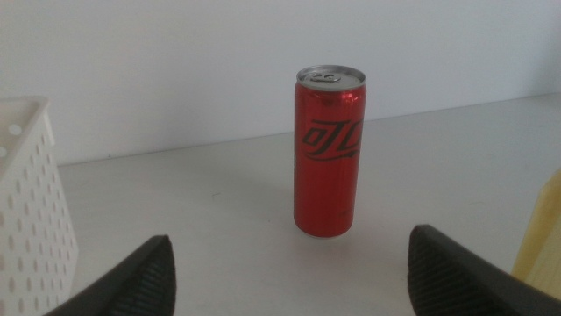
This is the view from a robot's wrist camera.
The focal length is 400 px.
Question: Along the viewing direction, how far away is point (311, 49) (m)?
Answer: Depth: 0.506 m.

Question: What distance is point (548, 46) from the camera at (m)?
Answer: About 0.595 m.

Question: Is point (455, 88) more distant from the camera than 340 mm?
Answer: yes

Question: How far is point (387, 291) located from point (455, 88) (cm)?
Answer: The distance is about 38.6 cm.

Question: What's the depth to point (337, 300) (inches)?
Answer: The camera is 12.2 in from point (337, 300).

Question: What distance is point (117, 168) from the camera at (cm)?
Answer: It's 49.1 cm away.

